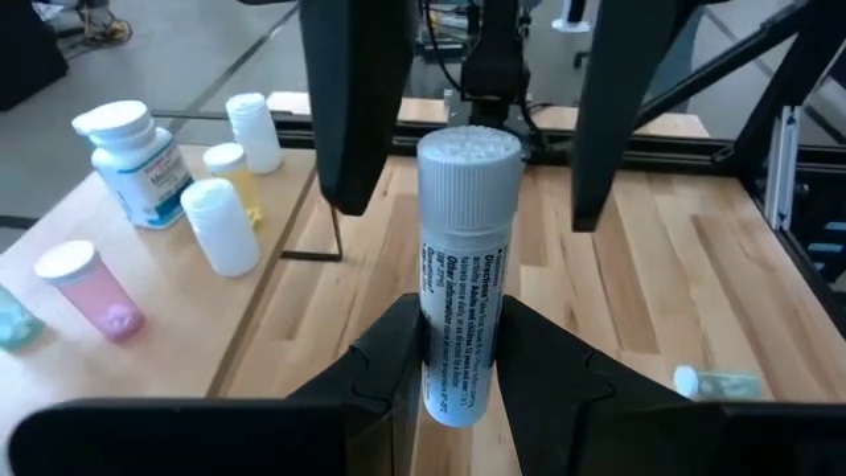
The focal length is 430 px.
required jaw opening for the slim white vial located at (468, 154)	0.018 m
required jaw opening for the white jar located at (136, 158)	0.053 m
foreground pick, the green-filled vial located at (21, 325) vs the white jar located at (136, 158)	The green-filled vial
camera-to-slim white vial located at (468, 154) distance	0.077 m
